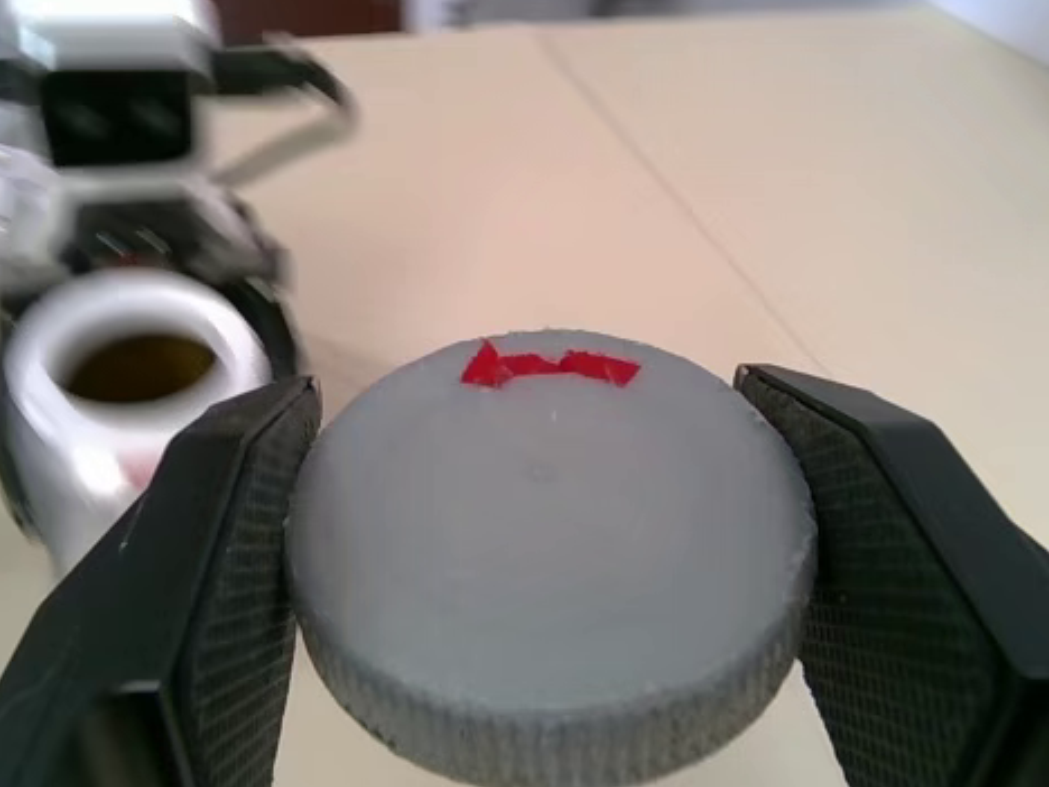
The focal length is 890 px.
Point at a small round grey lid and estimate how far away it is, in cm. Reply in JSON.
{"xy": [550, 568], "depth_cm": 7.7}
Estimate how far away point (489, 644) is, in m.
0.071
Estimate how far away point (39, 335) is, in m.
0.185
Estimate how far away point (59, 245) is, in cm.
23.7
